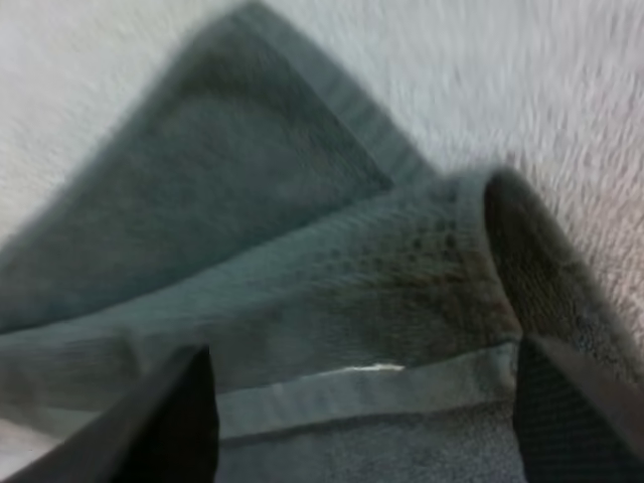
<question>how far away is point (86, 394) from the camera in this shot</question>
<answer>19.5 centimetres</answer>
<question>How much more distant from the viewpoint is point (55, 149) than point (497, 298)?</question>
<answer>11.9 centimetres</answer>
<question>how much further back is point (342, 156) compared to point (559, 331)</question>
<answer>6.9 centimetres</answer>
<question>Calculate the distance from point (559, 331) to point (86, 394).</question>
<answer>14.3 centimetres</answer>
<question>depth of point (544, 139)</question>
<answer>19.1 centimetres</answer>
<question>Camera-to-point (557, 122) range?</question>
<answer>18.9 centimetres</answer>
